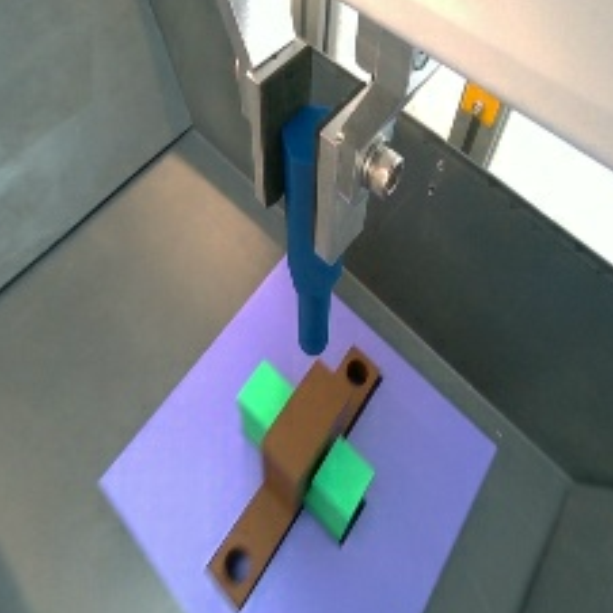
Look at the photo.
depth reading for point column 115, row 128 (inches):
20.1
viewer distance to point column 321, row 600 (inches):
12.0
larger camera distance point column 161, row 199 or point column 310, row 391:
point column 161, row 199
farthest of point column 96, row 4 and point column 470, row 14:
point column 96, row 4
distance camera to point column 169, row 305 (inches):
17.9
